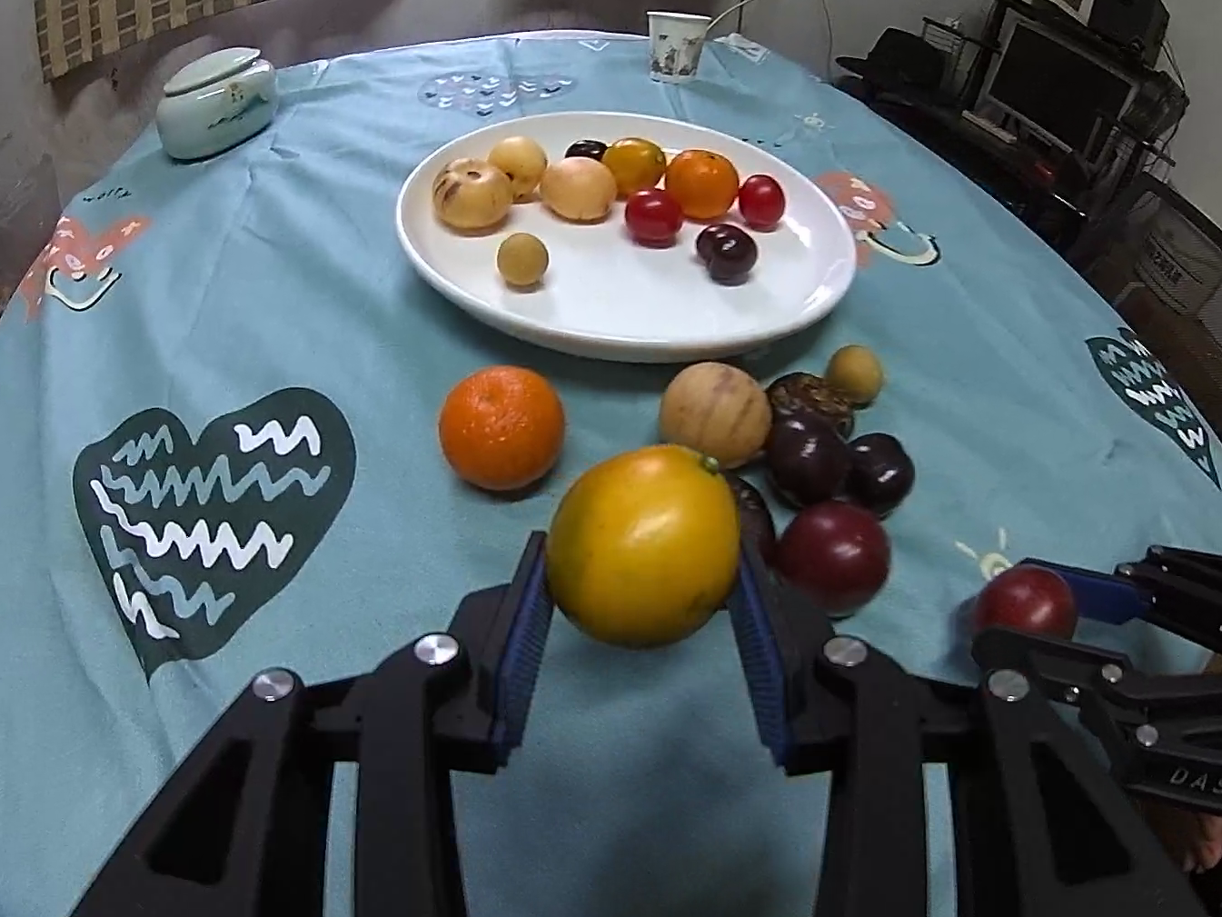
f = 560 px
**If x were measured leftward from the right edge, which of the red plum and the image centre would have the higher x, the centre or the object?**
the centre

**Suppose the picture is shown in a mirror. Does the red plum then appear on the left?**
yes

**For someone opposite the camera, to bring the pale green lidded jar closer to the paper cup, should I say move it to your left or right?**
left

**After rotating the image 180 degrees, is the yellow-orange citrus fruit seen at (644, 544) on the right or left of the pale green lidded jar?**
left

